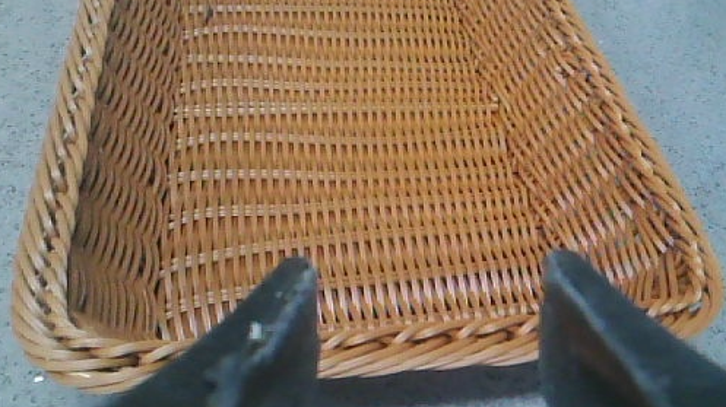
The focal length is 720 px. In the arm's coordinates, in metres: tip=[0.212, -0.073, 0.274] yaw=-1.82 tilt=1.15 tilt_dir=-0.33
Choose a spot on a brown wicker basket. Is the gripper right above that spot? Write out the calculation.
Brown wicker basket: pixel (94, 296)
Spot straight below the gripper: below the image
Offset right in the image ≈ -0.084 m
Offset up in the image ≈ 0.069 m
Image right, in the arm's axes = (cos(yaw), sin(yaw)) = (cos(-1.82), sin(-1.82)) = (-0.247, -0.969)
Image up, in the arm's axes = (-sin(yaw), cos(yaw)) = (0.969, -0.247)
Move = offset right * image right + offset up * image up = -0.084 * (-0.247, -0.969) + 0.069 * (0.969, -0.247) = (0.088, 0.064) m
Goal = tip + move = (0.212, -0.073) + (0.088, 0.064) = (0.300, -0.009) m
Length of the move = sqrt(0.088^2 + 0.064^2) = 0.109 m
Lined up (within 0.02 m)? 0.109 >= 0.02, so no
